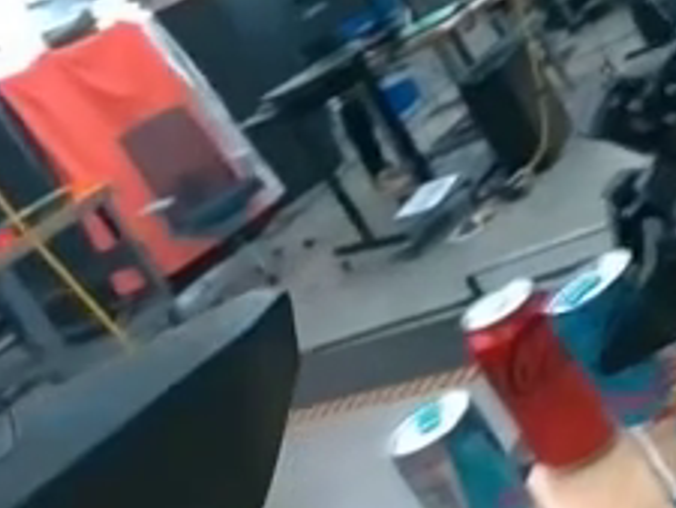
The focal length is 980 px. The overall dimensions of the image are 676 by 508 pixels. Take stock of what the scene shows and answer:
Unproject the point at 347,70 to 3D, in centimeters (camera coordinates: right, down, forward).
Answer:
(5.1, -84.7, 453.8)

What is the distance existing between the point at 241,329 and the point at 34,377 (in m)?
4.771

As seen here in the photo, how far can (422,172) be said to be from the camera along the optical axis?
5.169m

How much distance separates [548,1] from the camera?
5.380 metres

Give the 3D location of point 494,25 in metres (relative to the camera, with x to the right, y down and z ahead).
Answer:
(0.851, -1.253, 5.230)

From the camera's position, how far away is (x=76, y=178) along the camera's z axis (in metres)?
5.311

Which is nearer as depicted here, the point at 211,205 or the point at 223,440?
the point at 223,440

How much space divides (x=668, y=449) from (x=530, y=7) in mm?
5182

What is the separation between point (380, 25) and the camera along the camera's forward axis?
463.3 cm

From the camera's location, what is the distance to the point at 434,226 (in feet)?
15.835

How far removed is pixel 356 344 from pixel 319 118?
126.8cm

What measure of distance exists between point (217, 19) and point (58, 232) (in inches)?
48.33

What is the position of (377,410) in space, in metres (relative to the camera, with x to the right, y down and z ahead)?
(0.148, 0.524, 3.408)

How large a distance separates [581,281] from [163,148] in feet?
17.223

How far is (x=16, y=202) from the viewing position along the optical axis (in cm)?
511.2

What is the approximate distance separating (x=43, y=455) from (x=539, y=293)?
58.3 cm

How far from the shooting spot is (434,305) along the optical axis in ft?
13.017

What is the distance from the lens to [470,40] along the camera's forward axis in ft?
16.986

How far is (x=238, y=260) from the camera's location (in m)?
5.877
